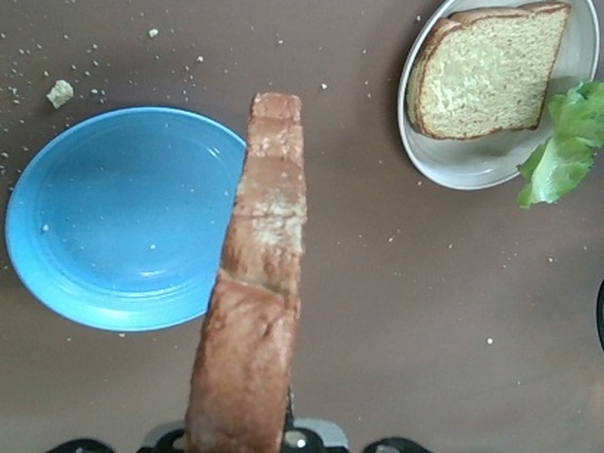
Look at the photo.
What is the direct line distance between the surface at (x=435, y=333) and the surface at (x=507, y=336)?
About 11.5 centimeters.
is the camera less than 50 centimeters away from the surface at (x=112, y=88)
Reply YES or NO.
YES.
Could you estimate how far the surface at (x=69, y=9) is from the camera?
About 33.7 centimeters.
